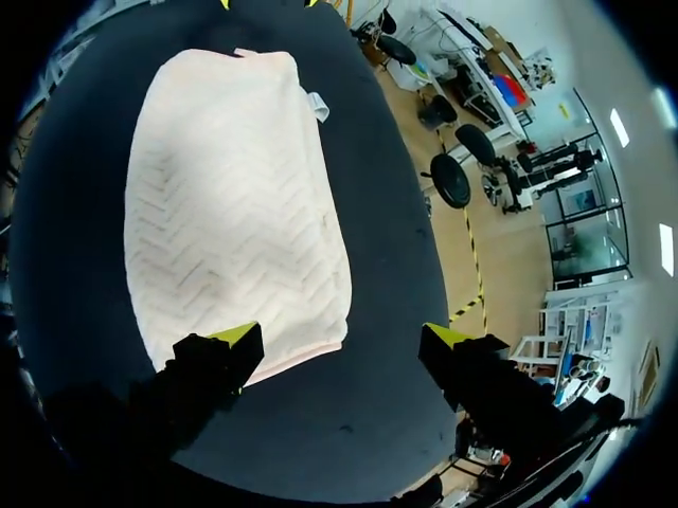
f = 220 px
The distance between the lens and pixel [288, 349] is 15.7 cm.
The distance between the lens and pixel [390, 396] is 22.8 cm.
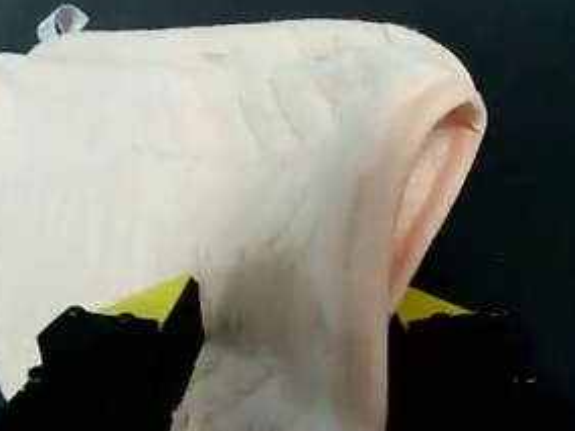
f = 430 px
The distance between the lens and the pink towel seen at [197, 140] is 13.1 cm.
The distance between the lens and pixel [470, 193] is 11.4 cm.
